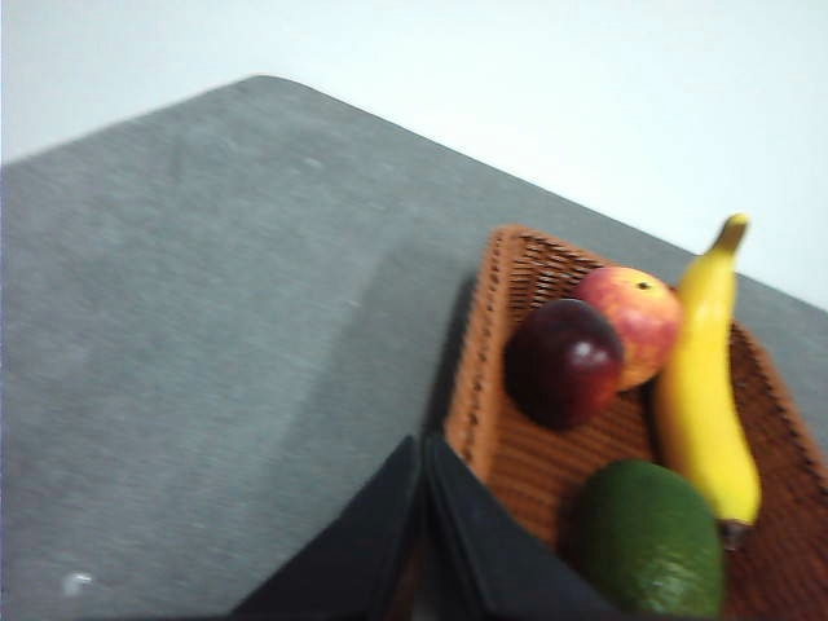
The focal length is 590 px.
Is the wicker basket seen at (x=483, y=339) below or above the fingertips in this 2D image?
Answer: Above
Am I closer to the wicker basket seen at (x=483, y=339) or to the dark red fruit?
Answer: The wicker basket
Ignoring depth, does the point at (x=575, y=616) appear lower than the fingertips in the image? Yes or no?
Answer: Yes
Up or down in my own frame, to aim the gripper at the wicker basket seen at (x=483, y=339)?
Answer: Down
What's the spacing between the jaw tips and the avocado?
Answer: About 13 cm
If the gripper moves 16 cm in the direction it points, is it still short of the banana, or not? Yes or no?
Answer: Yes
